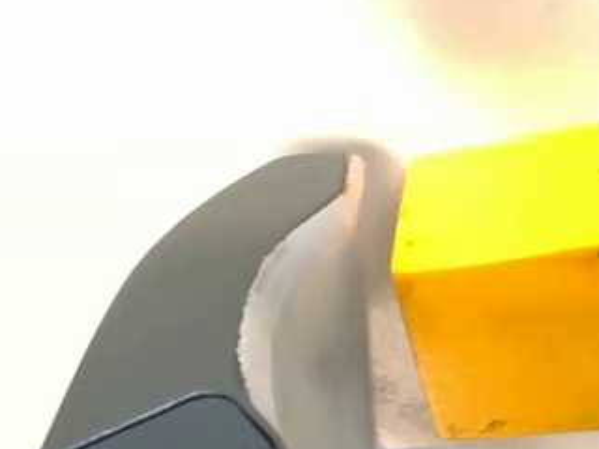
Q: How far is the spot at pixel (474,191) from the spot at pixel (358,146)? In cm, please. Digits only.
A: 2.8
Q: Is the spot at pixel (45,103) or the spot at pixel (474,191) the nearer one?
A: spot at pixel (474,191)
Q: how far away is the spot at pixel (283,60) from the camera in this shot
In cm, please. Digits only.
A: 13.1
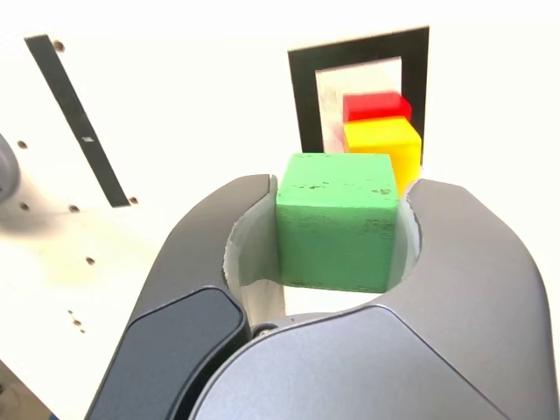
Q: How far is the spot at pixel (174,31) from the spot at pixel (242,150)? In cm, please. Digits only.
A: 9.7
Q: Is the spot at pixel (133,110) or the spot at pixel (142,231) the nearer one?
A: spot at pixel (133,110)
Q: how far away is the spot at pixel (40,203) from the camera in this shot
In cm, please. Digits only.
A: 32.5
